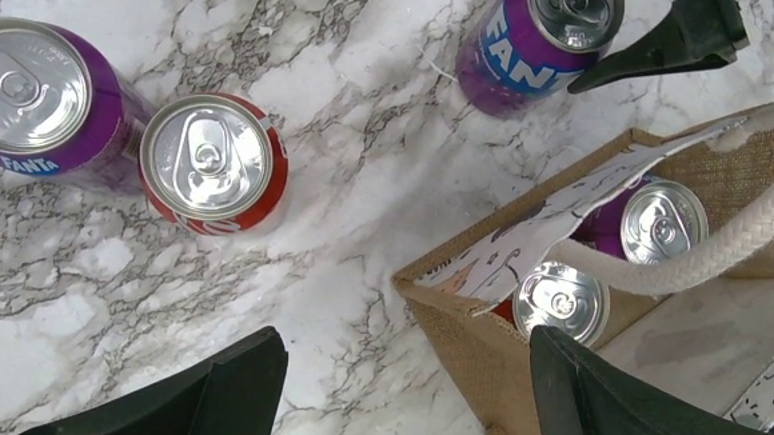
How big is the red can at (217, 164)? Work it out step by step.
Physical size ≈ 6.0 cm
Endpoints: (140, 164), (287, 164)
Apparent size = 287 − 140 = 147 px
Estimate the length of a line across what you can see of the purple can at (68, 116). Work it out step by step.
Physical size ≈ 6.2 cm
Endpoints: (60, 182), (79, 38)
Apparent size = √((79 − 60)² + (182 − 38)²) = 145 px
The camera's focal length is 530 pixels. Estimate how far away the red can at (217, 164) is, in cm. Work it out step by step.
Distance = focal length × physical size / apparent size = 530 × 6.0 / 147 = 21.6 cm
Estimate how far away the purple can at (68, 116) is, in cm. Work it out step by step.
Distance = focal length × physical size / apparent size = 530 × 6.2 / 145 = 22.7 cm
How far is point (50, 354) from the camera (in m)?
0.31
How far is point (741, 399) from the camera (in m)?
0.27
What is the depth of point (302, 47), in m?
0.34
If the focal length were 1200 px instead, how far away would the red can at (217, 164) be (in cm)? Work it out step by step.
Distance = focal length × physical size / apparent size = 1200 × 6.0 / 147 = 49.0 cm
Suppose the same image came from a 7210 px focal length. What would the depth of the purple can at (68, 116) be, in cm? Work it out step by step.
Distance = focal length × physical size / apparent size = 7210 × 6.2 / 145 = 308.3 cm
